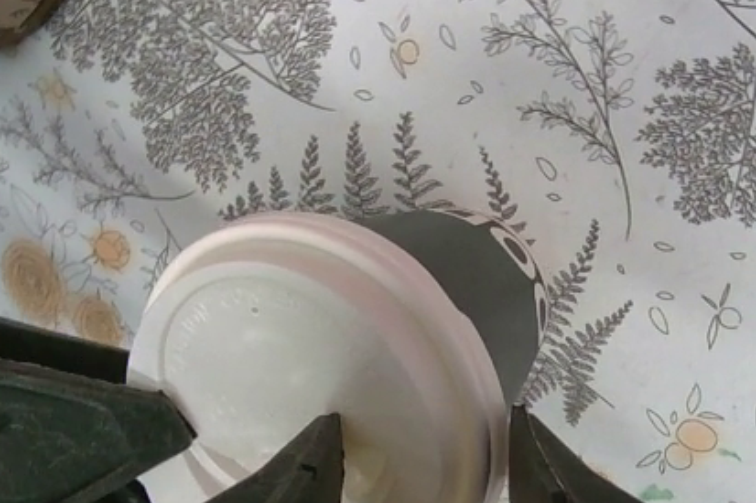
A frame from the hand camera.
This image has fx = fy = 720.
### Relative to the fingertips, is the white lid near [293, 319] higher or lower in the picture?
Higher

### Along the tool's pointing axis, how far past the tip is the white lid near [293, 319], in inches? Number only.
0.4

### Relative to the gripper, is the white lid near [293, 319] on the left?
Yes

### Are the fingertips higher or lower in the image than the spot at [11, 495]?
Higher

